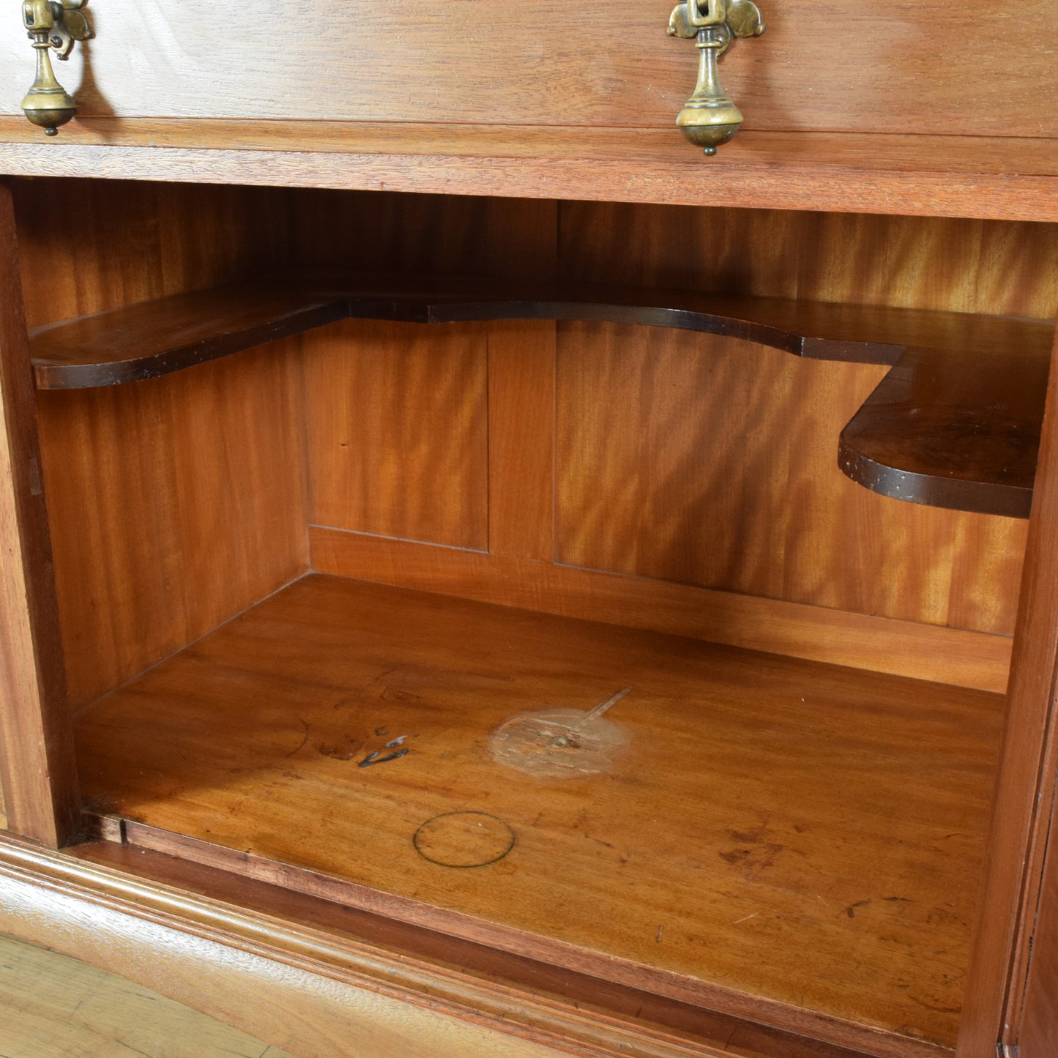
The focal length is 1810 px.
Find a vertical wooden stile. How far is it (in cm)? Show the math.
Location: (523, 386)
Edge pixels: (523, 202), (523, 558)
Apparent span = 558 - 202 = 356 px
True span ~ 25.0 cm
Distance from the camera = focal length * true span / apparent span = 1810 * 25.0 / 356 = 127.1 cm
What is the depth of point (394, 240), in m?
1.28
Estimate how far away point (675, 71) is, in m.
0.82
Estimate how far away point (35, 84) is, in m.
0.91
